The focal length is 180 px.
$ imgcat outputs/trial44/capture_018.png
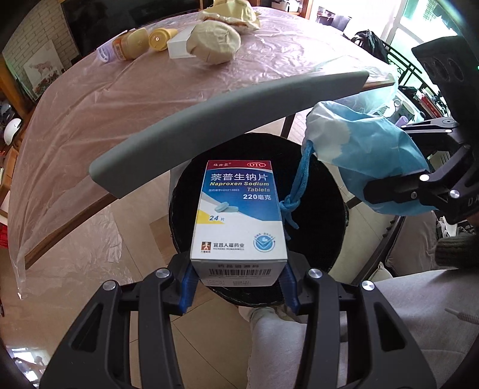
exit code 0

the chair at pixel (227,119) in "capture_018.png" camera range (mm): 119
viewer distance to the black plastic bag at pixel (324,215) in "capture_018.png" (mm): 249
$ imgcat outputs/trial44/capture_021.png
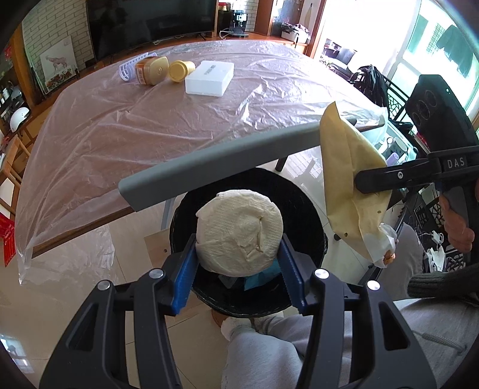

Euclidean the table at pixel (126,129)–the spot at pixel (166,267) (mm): 179
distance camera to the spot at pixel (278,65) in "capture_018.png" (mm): 155
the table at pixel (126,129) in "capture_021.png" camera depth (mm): 178
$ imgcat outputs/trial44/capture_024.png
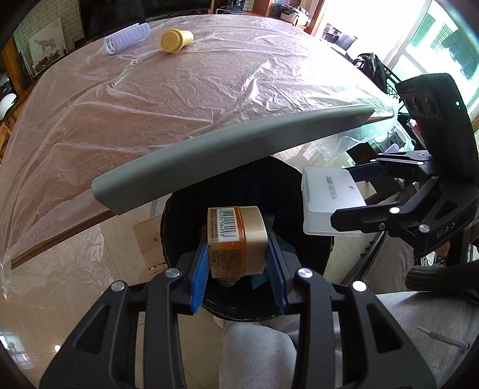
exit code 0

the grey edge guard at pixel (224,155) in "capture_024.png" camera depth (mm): 119
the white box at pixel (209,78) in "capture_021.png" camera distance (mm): 204
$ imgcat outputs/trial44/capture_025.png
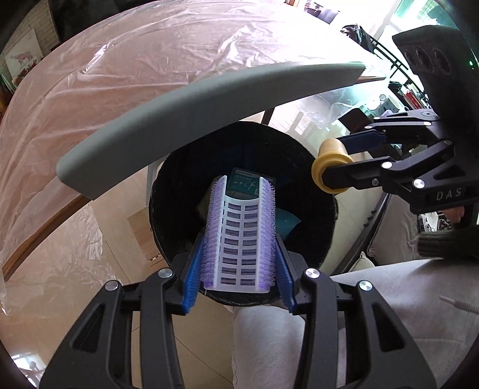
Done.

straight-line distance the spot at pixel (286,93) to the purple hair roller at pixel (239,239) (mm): 111
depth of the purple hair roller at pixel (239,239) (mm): 95
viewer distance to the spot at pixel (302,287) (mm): 70
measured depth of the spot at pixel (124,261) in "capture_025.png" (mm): 703
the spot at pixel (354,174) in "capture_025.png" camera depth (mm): 98
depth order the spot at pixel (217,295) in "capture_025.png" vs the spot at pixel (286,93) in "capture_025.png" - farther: spot at pixel (217,295) in "capture_025.png"
